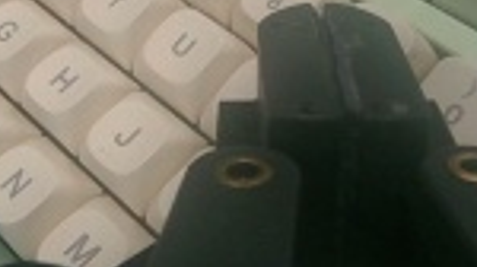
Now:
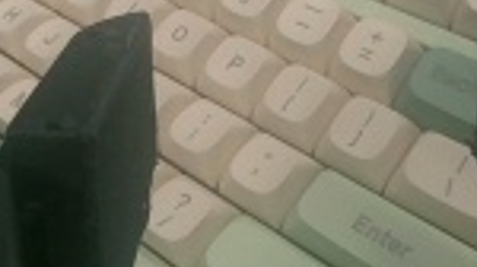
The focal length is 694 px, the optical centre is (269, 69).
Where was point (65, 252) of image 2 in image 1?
on the gripper
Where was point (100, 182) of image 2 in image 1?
on the gripper
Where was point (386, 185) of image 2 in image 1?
out of view
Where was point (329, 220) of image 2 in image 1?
out of view
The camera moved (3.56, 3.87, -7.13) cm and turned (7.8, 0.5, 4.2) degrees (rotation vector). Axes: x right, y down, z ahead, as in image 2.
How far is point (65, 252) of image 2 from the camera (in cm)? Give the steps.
In image 1: it moves with the camera, so can't triangulate
Depth ≈ 7.5 cm
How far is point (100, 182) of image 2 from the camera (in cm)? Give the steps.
In image 1: it moves with the camera, so can't triangulate
Depth ≈ 7.6 cm
